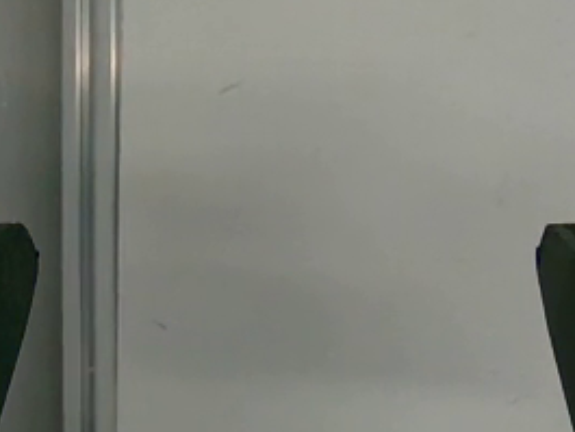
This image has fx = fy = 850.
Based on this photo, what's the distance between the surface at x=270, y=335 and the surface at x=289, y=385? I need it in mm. 21 mm
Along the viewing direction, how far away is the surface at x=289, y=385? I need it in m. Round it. 0.35 m
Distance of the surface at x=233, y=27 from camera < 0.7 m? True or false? True
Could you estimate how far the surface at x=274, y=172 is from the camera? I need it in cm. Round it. 34 cm
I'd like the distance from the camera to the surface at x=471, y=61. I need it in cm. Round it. 30 cm
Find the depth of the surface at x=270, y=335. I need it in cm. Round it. 35 cm
